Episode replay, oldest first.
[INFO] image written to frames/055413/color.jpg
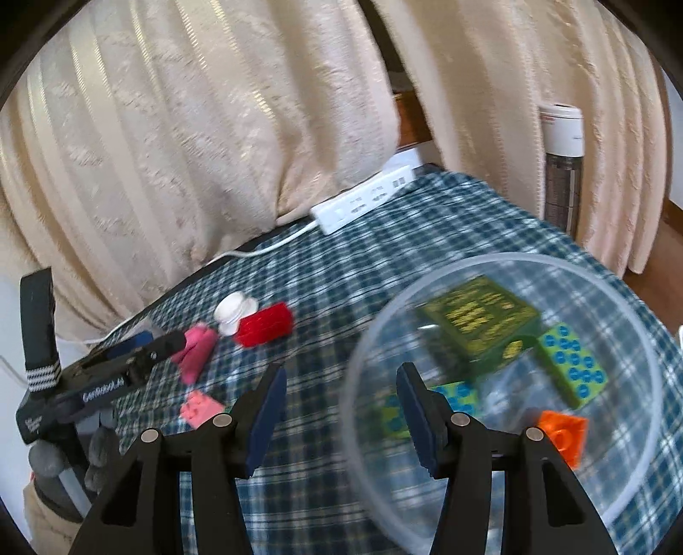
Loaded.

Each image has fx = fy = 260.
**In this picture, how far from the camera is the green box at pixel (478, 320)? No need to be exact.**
around 15 centimetres

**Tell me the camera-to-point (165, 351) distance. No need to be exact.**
around 17 centimetres

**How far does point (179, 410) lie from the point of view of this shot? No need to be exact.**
around 25 centimetres

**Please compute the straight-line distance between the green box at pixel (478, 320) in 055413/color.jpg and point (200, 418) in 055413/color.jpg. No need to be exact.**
around 23 centimetres

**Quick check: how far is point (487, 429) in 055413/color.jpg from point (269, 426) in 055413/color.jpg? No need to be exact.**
around 8 centimetres

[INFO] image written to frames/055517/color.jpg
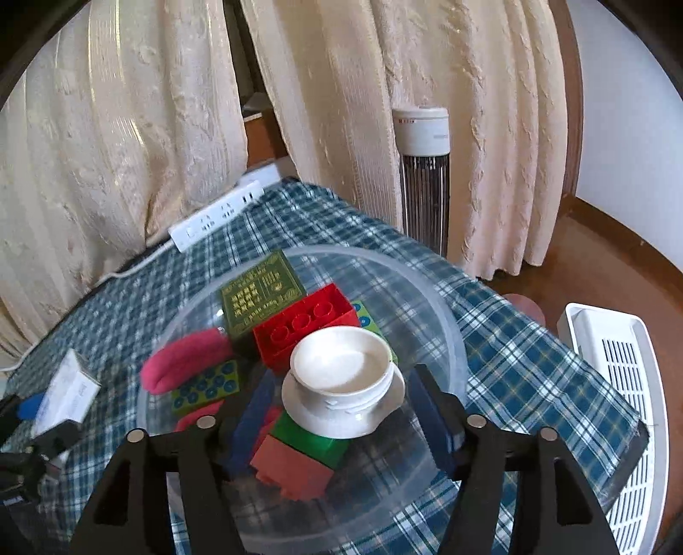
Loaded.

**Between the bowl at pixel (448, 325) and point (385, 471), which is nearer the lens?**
point (385, 471)

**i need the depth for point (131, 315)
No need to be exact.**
around 28 centimetres

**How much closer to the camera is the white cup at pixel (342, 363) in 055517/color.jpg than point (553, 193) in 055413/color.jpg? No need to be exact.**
26 centimetres

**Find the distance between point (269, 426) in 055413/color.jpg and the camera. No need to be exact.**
around 9 centimetres

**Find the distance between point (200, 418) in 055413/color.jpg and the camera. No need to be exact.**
around 18 centimetres

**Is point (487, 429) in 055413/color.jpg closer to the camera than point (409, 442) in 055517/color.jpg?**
yes

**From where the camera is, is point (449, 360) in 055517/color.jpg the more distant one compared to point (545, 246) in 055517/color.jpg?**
no

